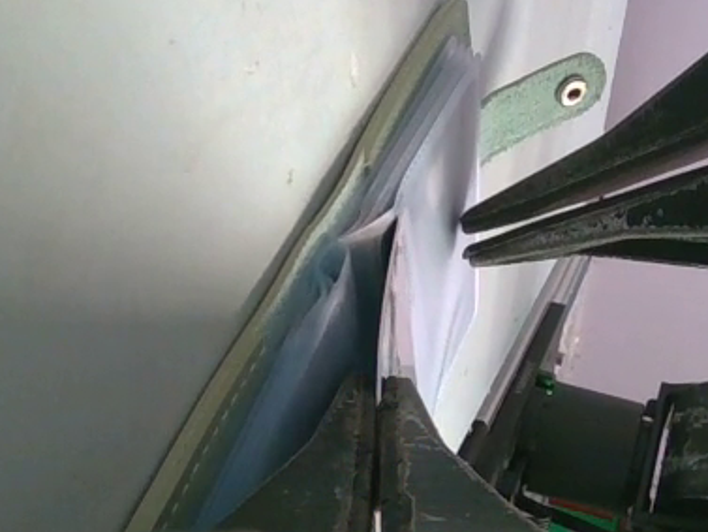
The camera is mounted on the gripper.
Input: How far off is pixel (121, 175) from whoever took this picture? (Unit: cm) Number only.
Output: 9.1
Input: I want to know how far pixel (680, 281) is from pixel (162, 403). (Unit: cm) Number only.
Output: 66.2
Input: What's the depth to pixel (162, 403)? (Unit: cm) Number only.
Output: 10.8
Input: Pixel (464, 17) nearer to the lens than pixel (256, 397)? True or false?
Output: False
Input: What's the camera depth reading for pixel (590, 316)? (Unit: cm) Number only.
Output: 73.9
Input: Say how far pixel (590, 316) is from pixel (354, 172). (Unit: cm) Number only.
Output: 63.6
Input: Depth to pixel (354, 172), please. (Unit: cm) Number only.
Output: 14.5
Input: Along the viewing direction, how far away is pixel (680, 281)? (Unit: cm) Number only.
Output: 69.2
